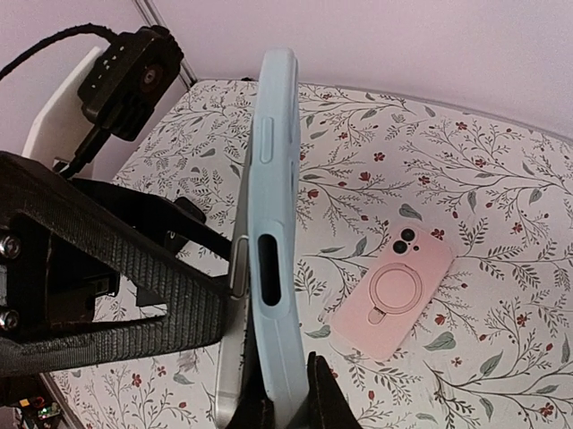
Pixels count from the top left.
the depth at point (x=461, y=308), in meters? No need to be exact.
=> About 0.28 meters
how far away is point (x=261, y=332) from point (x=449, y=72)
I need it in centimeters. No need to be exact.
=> About 49 centimeters
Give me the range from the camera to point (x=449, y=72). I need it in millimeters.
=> About 399 millimeters
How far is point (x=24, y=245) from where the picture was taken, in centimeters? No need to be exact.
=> About 7 centimeters
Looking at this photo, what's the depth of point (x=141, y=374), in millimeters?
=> About 334 millimeters
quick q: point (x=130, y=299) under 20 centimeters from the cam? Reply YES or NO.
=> NO
